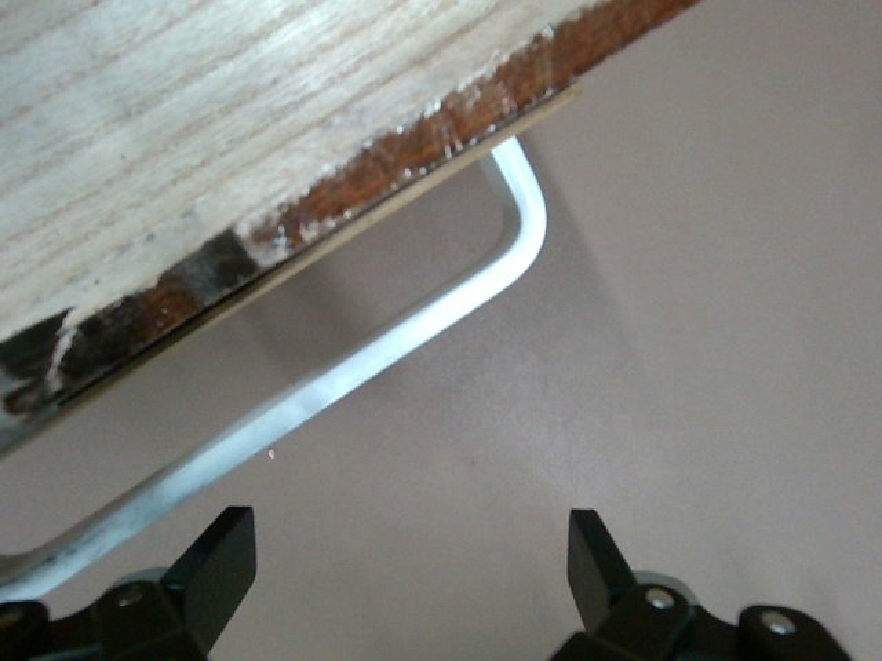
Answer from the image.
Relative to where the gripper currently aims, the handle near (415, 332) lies 0.003 metres to the right and 0.066 metres up.
